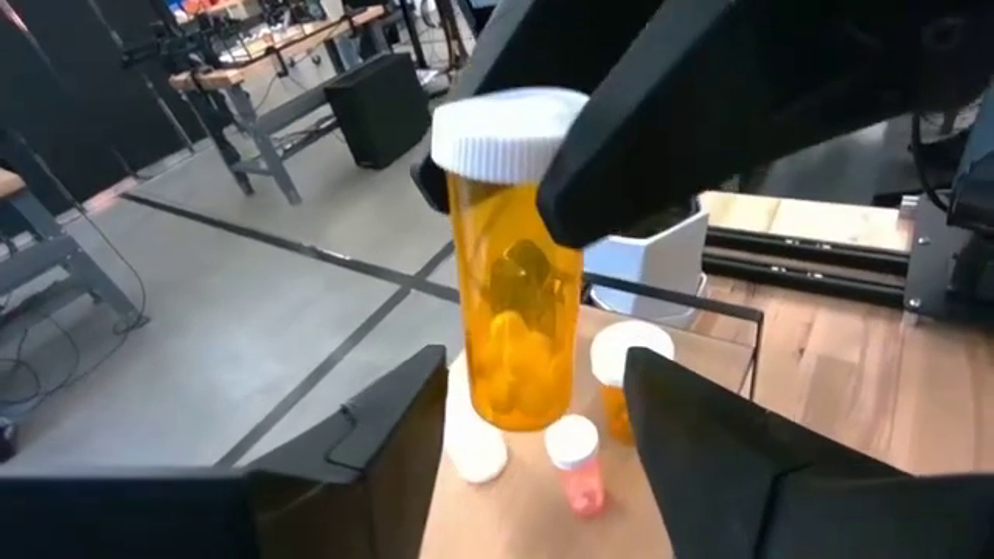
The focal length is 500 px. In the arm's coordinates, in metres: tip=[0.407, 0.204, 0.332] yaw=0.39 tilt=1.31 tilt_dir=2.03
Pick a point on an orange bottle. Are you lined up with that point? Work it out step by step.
Orange bottle: pixel (513, 295)
Where the gripper would land, going straight down: (546, 371)
Error right in the image ≈ -0.002 m
Error up in the image ≈ 0.002 m
Image right, in the arm's axes = (cos(yaw), sin(yaw)) = (cos(0.39), sin(0.39)) = (0.925, 0.380)
Image up, in the arm's axes = (-sin(yaw), cos(yaw)) = (-0.380, 0.925)
Move = error right × image right + error up × image up = -0.002 × (0.925, 0.380) + 0.002 × (-0.380, 0.925) = (-0.003, 0.001) m
New position = tip + move = (0.407, 0.204) + (-0.003, 0.001) = (0.404, 0.205) m
Length of the move = √((-0.003)² + 0.001²) = 0.003 m
Lined up (within 0.02 m)? 0.003 < 0.02, so yes
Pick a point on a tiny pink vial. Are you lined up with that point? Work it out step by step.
Tiny pink vial: pixel (575, 451)
Where the gripper would land, going straight down: (546, 371)
Error right in the image ≈ -0.007 m (as if seen from straight overhead; perspective puts the point's pixel right of the landing spot)
Error up in the image ≈ 0.076 m (as if seen from straight overhead; perspective puts the point's pixel below the landing spot)
Image right, in the arm's axes = (cos(yaw), sin(yaw)) = (cos(0.39), sin(0.39)) = (0.925, 0.380)
Image up, in the arm's axes = (-sin(yaw), cos(yaw)) = (-0.380, 0.925)
Move = error right × image right + error up × image up = -0.007 × (0.925, 0.380) + 0.076 × (-0.380, 0.925) = (-0.035, 0.068) m
New position = tip + move = (0.407, 0.204) + (-0.035, 0.068) = (0.372, 0.272) m
Length of the move = √((-0.035)² + 0.068²) = 0.076 m
Lined up (within 0.02 m)? 0.076 ≥ 0.02, so no
